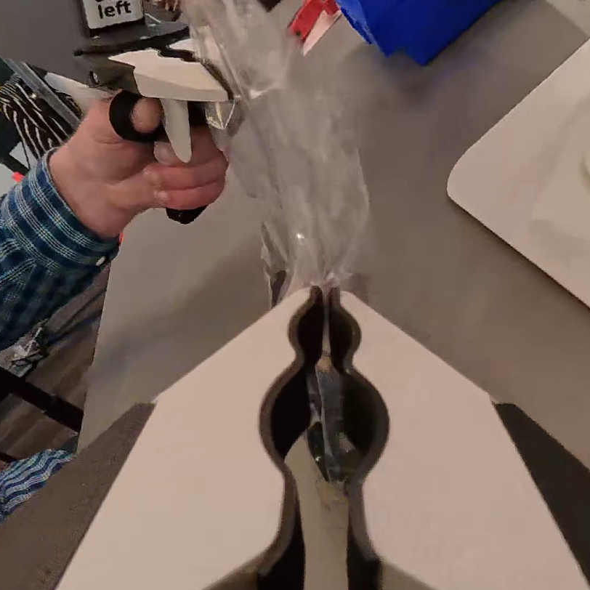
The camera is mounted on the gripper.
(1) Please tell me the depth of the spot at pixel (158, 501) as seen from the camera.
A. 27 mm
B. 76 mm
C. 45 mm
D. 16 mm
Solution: B
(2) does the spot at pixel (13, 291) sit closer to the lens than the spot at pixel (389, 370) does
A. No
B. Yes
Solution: A
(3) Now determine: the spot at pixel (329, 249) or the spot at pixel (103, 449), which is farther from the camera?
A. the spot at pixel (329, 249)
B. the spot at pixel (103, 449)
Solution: A
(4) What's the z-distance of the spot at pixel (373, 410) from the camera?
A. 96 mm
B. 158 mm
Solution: A
